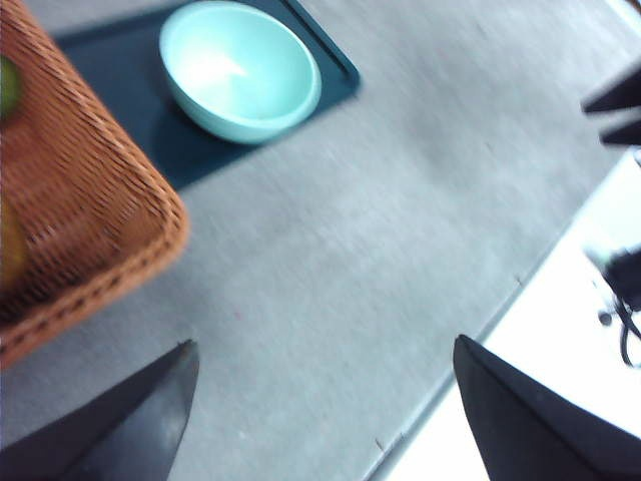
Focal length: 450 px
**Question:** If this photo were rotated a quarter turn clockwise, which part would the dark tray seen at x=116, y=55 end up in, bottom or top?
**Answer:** top

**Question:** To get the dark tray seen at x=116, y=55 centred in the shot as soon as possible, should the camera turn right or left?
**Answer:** left

